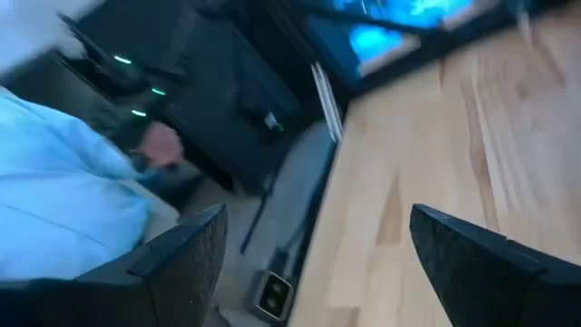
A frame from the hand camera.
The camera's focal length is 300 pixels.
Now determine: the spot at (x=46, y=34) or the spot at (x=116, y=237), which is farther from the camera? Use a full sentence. Of the spot at (x=46, y=34) and the spot at (x=116, y=237), the more remote from the camera is the spot at (x=46, y=34).
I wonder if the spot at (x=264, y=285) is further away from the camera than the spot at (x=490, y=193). Yes
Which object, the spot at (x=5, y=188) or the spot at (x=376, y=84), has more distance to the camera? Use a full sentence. Of the pair the spot at (x=5, y=188) and the spot at (x=376, y=84), the one farther out is the spot at (x=376, y=84).
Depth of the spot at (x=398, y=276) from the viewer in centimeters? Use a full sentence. The z-distance from the camera to the spot at (x=398, y=276) is 29.4 cm.
